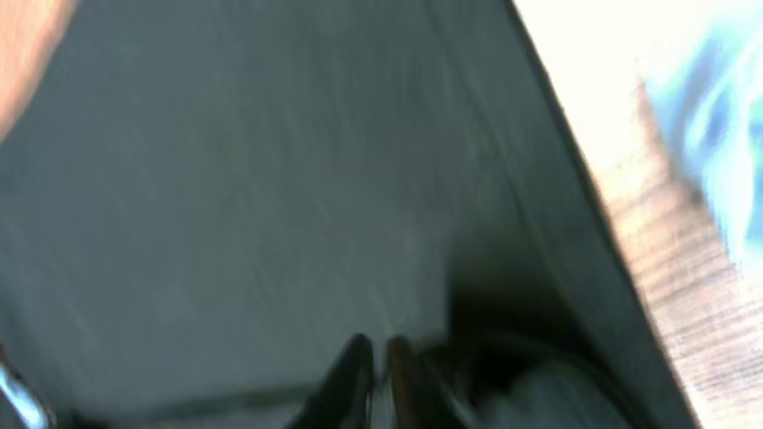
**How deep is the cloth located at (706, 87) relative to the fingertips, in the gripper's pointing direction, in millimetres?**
9 mm

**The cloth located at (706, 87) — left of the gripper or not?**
no

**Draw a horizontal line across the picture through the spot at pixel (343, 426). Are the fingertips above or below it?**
above

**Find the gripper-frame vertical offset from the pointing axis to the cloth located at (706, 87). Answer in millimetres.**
up: 62 mm

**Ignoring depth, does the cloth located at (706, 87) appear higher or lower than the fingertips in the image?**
higher

